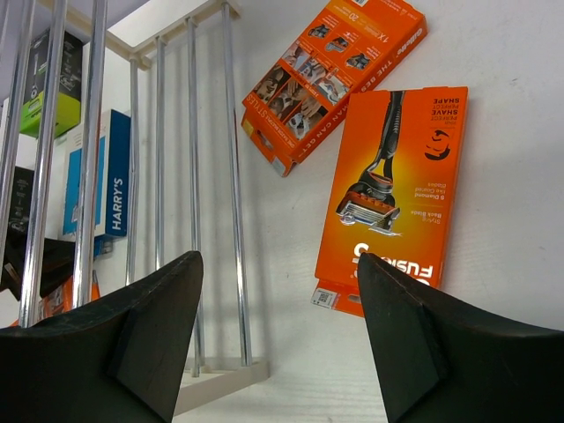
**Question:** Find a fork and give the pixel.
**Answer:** Not in view

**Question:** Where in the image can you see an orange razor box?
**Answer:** (397,195)

